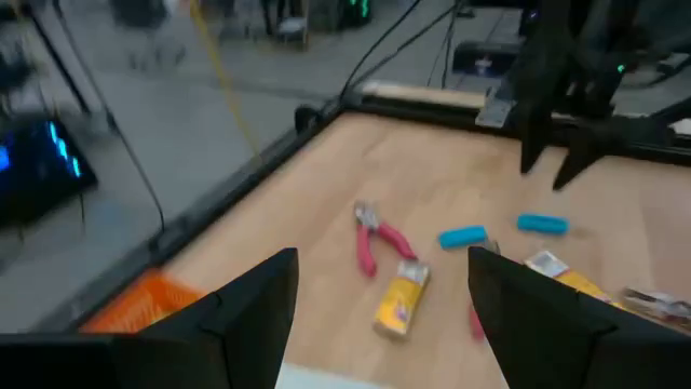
Would the orange tray at 154,297 have to move leftward in the picture to reach its centre? -> No
Which half of the frame is the worse place to drop a tool that must not touch the light-blue eraser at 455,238, left or right? -> Right
If the wrist turned the camera toward the light-blue eraser, would it be turning left or right? -> Right
